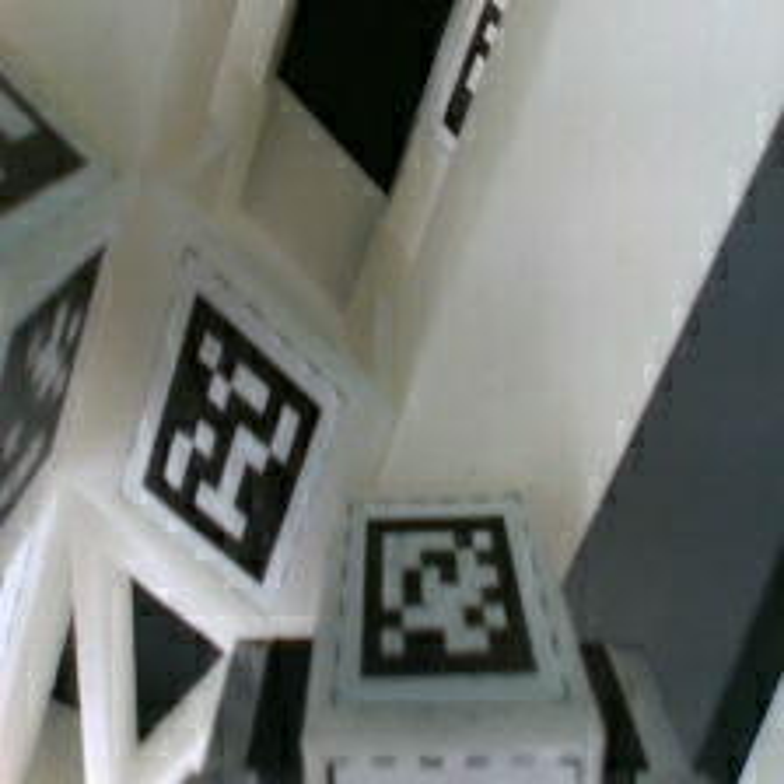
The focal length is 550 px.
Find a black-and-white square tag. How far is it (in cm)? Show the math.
Pixel: (236, 435)
Endpoints: (148, 405), (322, 457)
Size in pixels = sqrt((322 - 148)^2 + (457 - 405)^2) = 182 px
True size: about 2.5 cm
Distance = focal length * true size / size in pixels = 550 * 2.5 / 182 = 7.6 cm
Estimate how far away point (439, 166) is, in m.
0.147
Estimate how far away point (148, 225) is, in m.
0.075
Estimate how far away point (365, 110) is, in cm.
17.1
